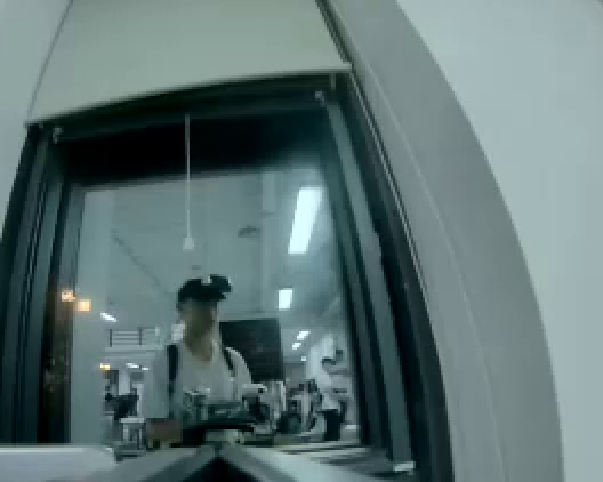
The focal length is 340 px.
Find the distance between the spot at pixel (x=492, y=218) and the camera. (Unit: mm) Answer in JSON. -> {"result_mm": 390}
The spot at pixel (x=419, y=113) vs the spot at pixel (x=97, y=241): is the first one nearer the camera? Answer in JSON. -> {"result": true}
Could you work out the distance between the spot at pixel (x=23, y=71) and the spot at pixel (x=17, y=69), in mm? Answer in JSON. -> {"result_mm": 26}
